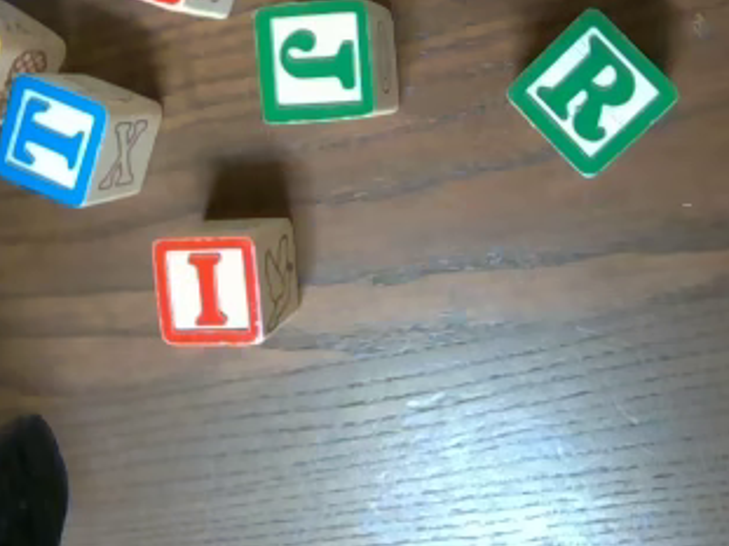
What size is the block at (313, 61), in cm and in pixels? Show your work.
True size ≈ 3.5 cm
Opposite edges: (258, 66), (394, 55)
Size in pixels = √((394 − 258)² + (66 − 55)²) = 136 px
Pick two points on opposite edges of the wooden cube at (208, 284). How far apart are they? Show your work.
True size ≈ 3.9 cm
Opposite edges: (158, 288), (299, 279)
Size in pixels = √((299 − 158)² + (288 − 279)²) = 141 px
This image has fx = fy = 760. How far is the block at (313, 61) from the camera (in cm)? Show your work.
Distance from the camera = focal length × true size / size in pixels = 760 × 3.5 / 136 = 19.6 cm
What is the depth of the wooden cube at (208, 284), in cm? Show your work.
Distance from the camera = focal length × true size / size in pixels = 760 × 3.9 / 141 = 21.0 cm
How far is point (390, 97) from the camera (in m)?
0.205
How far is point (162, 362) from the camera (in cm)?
24.4
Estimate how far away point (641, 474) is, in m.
0.220
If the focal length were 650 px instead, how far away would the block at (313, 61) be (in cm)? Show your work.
Distance from the camera = focal length × true size / size in pixels = 650 × 3.5 / 136 = 16.7 cm
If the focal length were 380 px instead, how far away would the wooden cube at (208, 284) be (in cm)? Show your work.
Distance from the camera = focal length × true size / size in pixels = 380 × 3.9 / 141 = 10.5 cm
